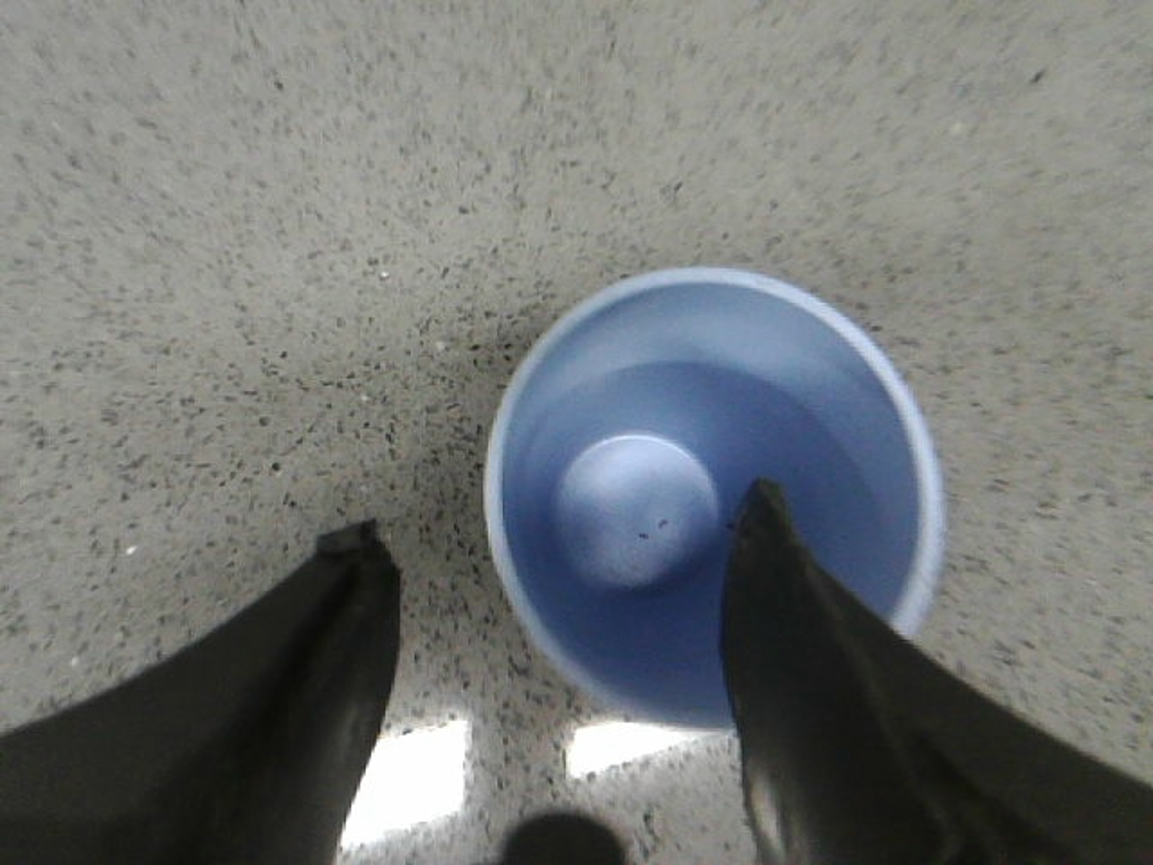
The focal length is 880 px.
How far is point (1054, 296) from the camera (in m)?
0.274
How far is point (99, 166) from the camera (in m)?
0.268
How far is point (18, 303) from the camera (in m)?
0.258
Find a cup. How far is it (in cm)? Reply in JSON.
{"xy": [694, 382], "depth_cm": 21.3}
